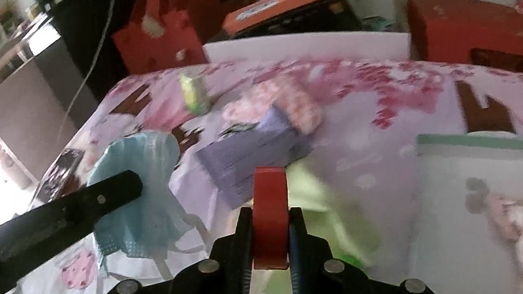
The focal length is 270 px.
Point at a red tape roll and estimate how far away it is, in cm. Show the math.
Pixel: (270, 200)
Opposite edges: (270, 167), (270, 269)
Size in the image = 269 - 167 = 102 px
Actual size ~ 4.8 cm
Distance = focal length * actual size / size in the image = 270 * 4.8 / 102 = 12.7 cm
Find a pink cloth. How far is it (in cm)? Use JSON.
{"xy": [241, 108], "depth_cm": 35.2}
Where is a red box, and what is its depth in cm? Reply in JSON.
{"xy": [463, 30], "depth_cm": 36.1}
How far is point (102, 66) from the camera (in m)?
0.611
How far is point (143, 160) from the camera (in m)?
0.157
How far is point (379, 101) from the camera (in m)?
0.326
